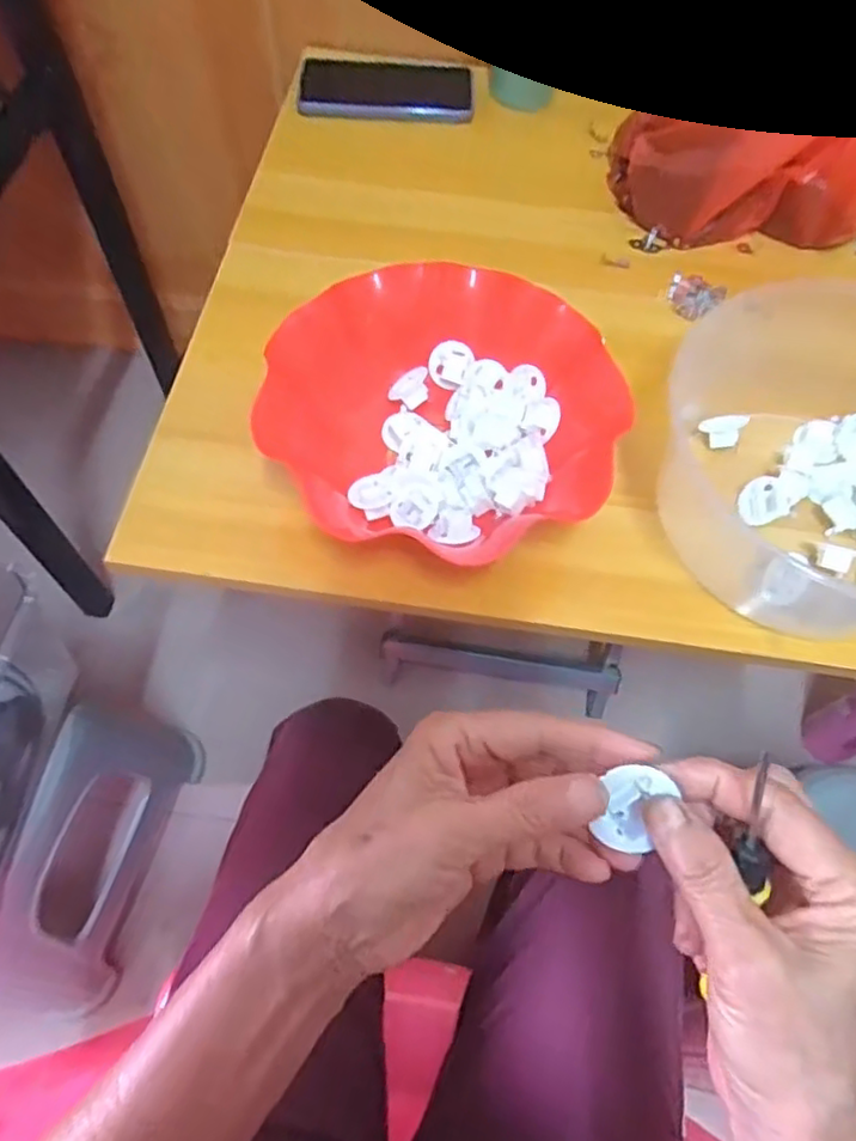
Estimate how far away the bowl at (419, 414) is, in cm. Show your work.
Edge pixels: (250, 414), (634, 414)
Real span across the view ≈ 25.6 cm
Apparent span = 634 − 250 = 384 px
Focal length ≈ 730 px
Distance = focal length × real span / apparent span = 730 × 25.6 / 384 = 48.7 cm
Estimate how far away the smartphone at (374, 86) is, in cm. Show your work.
Edge pixels: (298, 86), (473, 94)
Real span across the view ≈ 16.6 cm
Apparent span = √((473 − 298)² + (94 − 86)²) = 175 px
Distance = focal length × real span / apparent span = 730 × 16.6 / 175 = 69.2 cm
